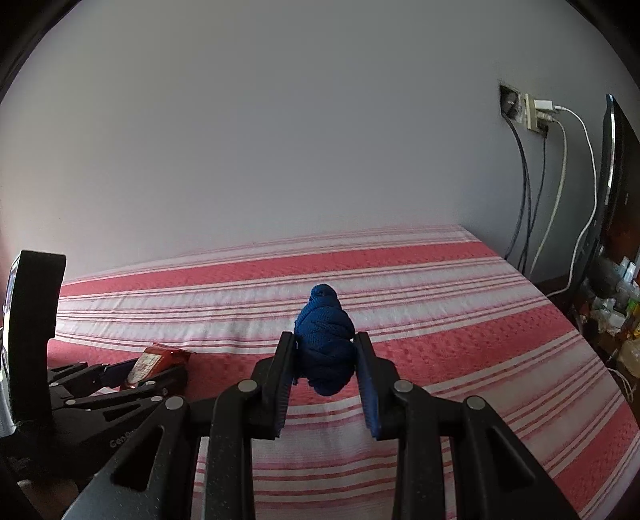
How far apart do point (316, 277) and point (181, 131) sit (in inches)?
11.20

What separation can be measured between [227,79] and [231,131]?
3.14 inches

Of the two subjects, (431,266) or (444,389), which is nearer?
(444,389)

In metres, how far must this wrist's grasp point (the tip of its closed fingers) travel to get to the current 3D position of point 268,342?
0.095

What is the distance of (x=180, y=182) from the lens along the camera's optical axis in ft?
1.002

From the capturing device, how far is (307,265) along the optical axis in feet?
1.031

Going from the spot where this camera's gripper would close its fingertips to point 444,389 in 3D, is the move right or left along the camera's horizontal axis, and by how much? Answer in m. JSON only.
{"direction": "right", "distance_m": 0.088}

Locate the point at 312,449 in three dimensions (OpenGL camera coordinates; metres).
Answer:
(-0.007, -0.108, -0.126)

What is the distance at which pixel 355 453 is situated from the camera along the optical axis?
0.121 m

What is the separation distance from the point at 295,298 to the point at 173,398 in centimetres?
19.6

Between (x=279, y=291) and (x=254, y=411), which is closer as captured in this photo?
(x=254, y=411)

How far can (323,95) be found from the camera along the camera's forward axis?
0.877 ft

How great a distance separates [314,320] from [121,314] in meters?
0.298

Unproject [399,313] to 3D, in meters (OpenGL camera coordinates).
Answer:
(0.073, -0.036, -0.228)

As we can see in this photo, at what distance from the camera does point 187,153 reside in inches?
11.20

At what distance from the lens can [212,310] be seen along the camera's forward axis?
0.819 feet

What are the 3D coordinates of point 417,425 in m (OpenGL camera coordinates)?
(0.027, -0.043, -0.058)

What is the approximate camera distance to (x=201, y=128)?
269 mm

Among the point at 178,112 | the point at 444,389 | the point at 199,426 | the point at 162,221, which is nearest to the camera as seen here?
the point at 199,426

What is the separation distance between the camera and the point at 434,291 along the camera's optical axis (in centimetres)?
25.1

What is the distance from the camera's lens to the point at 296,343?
0.375ft

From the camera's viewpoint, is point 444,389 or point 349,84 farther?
point 349,84

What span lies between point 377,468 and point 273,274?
0.798ft

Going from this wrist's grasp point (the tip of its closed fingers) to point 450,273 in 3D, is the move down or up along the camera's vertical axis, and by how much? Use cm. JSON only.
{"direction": "up", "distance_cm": 3.9}

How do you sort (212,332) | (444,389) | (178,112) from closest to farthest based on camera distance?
1. (444,389)
2. (212,332)
3. (178,112)

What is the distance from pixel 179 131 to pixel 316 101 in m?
0.198

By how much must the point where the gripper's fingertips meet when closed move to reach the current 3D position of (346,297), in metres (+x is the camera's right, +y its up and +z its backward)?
(0.023, 0.013, -0.125)
